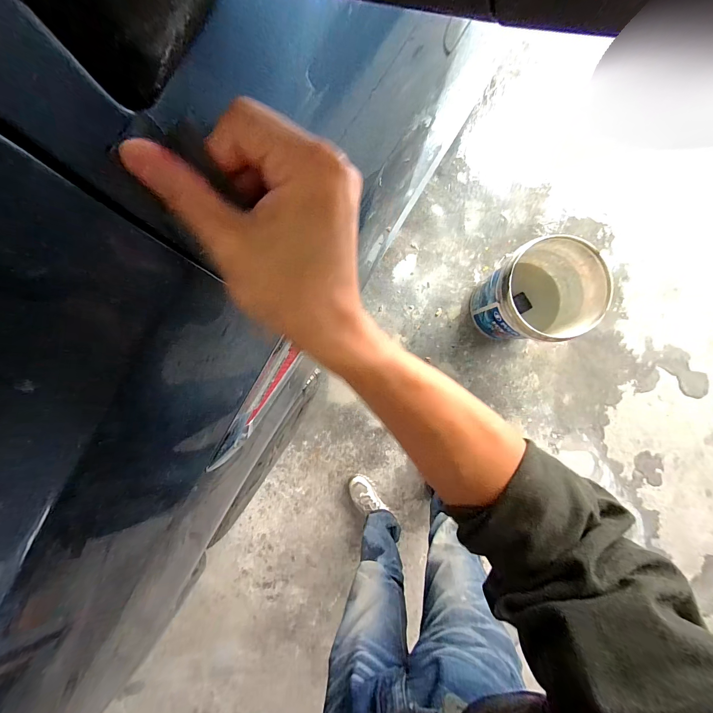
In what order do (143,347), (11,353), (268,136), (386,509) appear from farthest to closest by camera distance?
(386,509)
(143,347)
(11,353)
(268,136)

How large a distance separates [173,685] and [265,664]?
0.385 m

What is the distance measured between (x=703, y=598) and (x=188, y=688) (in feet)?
6.949

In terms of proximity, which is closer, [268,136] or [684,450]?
[268,136]

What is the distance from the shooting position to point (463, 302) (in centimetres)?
124.5

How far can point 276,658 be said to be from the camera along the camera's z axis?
1237mm

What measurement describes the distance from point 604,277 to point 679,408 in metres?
0.844

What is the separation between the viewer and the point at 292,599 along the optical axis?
4.109ft

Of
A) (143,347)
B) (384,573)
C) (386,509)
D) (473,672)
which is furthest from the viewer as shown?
(386,509)

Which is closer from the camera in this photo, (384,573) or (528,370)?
(384,573)

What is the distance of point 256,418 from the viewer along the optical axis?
0.344 metres

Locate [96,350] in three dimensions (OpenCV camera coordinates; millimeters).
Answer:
(-151, -3, 174)

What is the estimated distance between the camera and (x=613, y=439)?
4.118ft

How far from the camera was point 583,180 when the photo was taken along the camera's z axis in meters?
1.223

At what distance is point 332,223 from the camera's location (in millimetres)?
133

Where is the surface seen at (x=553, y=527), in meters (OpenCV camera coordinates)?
(0.128, 0.111, 0.195)

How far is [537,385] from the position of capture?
1.247 meters

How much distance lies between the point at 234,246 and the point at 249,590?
5.166 ft

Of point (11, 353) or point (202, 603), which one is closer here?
point (11, 353)

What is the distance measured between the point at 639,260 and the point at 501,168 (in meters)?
0.649

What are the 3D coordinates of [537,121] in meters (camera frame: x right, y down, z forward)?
(0.747, -0.969, 1.235)

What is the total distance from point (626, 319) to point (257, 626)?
1.992 m

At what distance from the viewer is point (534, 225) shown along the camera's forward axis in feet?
4.065
